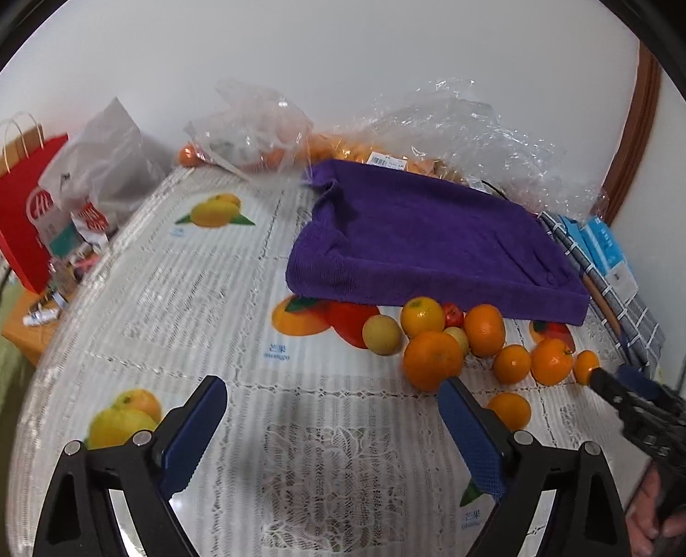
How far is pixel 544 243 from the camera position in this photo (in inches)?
13.07

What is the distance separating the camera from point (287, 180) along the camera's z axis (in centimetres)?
35.7

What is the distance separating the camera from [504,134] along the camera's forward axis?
431 mm

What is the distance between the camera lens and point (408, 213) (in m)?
0.34

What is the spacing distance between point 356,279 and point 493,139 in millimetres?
453

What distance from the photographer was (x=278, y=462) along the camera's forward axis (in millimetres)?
126

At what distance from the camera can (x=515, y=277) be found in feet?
0.95

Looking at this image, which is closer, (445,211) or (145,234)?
(145,234)

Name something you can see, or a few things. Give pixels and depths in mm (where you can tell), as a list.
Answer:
- purple towel-lined tray (428, 241): 300 mm
- large orange (433, 359): 163 mm
- red paper bag (13, 213)

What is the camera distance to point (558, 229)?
33.9 centimetres

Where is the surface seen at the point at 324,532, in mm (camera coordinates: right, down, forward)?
(-8, 131, 100)

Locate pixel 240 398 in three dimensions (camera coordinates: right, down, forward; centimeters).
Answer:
(-6.2, 7.2, 15.1)

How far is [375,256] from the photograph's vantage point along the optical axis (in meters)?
0.26

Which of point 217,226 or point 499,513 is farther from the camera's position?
point 217,226

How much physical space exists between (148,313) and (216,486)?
0.14 m

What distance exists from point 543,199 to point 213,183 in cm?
58.7

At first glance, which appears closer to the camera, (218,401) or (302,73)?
(218,401)

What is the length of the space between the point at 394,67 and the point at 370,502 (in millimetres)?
563
